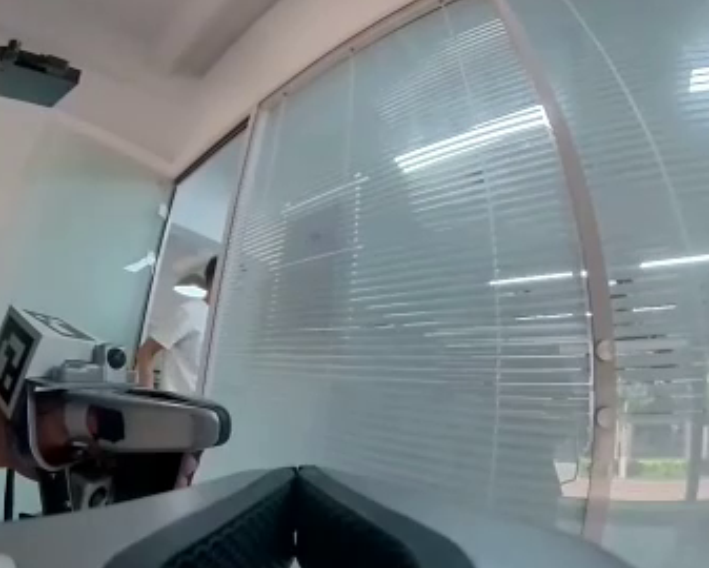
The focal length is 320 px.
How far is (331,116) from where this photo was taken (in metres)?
0.93

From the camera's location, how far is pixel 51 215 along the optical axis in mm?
1148

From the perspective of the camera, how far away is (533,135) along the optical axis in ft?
1.79

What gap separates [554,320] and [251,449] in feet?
2.40

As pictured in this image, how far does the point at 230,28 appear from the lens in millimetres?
1658

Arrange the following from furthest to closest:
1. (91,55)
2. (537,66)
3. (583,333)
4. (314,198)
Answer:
1. (91,55)
2. (314,198)
3. (537,66)
4. (583,333)

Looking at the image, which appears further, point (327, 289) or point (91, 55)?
point (91, 55)

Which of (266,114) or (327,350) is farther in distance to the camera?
(266,114)

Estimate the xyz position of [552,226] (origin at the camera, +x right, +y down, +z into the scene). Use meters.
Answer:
(0.322, -0.097, 0.487)

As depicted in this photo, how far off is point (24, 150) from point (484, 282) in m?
2.07

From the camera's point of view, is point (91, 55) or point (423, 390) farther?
point (91, 55)

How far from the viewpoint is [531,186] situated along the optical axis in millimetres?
528

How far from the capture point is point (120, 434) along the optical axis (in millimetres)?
129

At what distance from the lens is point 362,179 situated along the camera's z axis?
2.562 feet

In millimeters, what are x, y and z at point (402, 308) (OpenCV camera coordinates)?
(95, 46, 623)

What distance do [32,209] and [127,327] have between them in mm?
786

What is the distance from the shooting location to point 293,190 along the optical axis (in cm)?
92.8

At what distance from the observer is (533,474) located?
40.5 centimetres

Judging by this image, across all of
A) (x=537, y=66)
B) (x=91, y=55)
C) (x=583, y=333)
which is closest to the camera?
(x=583, y=333)

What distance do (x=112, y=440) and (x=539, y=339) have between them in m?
0.53

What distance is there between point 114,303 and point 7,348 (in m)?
1.55

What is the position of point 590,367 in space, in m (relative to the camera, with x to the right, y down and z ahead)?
(0.338, 0.109, 0.400)

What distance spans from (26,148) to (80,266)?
727 millimetres
